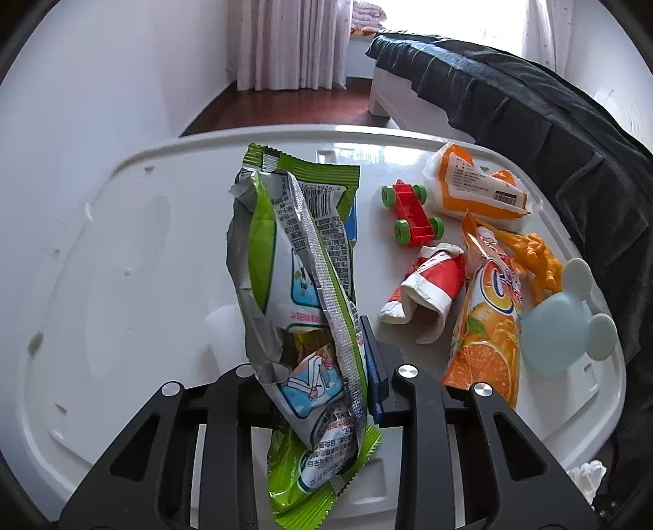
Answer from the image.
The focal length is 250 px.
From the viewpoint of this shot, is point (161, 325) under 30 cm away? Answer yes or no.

yes

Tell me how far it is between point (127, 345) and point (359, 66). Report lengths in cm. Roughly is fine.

Measured in 3D, the distance from point (127, 345) to point (359, 66) is 219 cm.

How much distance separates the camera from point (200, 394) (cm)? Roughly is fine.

Point (200, 394) is at a depth of 7 cm.

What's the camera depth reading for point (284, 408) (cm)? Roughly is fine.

Point (284, 408) has a depth from the camera of 6 cm.

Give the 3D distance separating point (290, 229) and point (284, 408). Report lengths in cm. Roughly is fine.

The real-world distance between point (290, 229) and point (284, 408) is approximately 5 cm.

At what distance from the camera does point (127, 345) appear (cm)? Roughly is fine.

Point (127, 345) appears at a camera distance of 13 cm.

